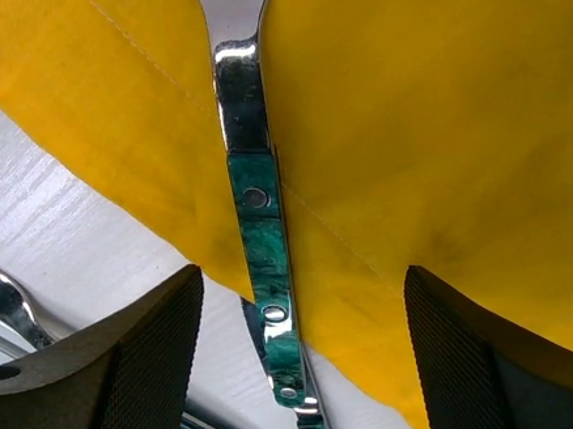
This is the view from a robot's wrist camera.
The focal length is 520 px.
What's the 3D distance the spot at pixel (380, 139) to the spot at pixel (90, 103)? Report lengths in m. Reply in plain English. Going straight from the spot at pixel (380, 139) to the spot at pixel (90, 103) covers 0.072 m.
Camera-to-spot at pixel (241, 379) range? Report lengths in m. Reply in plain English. The spot at pixel (241, 379) lies at roughly 0.209 m from the camera.
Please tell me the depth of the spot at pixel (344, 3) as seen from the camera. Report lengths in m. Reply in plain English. The range from the camera to the spot at pixel (344, 3) is 0.107 m.
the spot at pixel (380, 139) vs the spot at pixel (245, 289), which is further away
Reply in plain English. Of the spot at pixel (380, 139) and the spot at pixel (245, 289), the more remote from the camera is the spot at pixel (245, 289).
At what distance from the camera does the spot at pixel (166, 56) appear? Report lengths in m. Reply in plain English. From the viewpoint of this photo, the spot at pixel (166, 56) is 0.120 m away.
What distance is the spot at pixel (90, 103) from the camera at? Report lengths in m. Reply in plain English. The distance between the camera and the spot at pixel (90, 103) comes out to 0.131 m.
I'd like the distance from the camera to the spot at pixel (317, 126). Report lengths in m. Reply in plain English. From the lens, the spot at pixel (317, 126) is about 0.126 m away.
